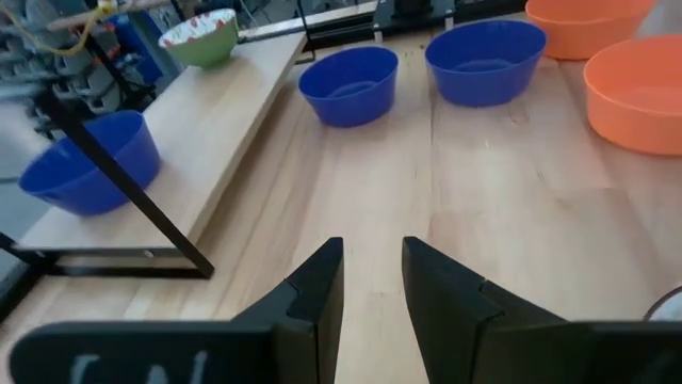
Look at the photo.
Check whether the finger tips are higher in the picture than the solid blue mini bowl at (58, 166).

no

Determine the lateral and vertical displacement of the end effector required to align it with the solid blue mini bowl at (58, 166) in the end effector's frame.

left: 11.9 in, down: 1.4 in

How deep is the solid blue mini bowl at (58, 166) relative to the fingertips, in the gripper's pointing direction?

9.4 in

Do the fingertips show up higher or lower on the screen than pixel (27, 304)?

higher

